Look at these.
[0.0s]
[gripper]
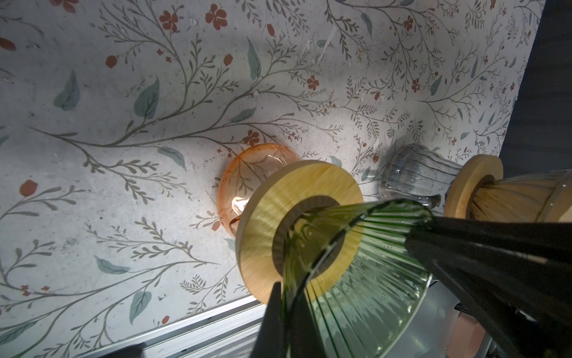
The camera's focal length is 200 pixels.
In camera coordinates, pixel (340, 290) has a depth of 144 millimeters.
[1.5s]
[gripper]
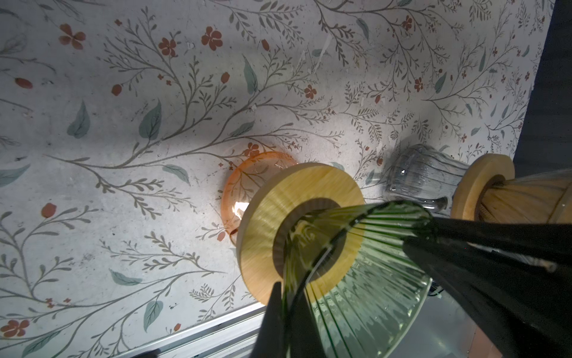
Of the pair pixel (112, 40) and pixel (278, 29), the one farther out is pixel (278, 29).
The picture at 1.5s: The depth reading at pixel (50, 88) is 140 millimeters.
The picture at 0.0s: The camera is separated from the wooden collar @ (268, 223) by 122 millimeters.
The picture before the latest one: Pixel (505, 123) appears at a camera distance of 460 millimeters.
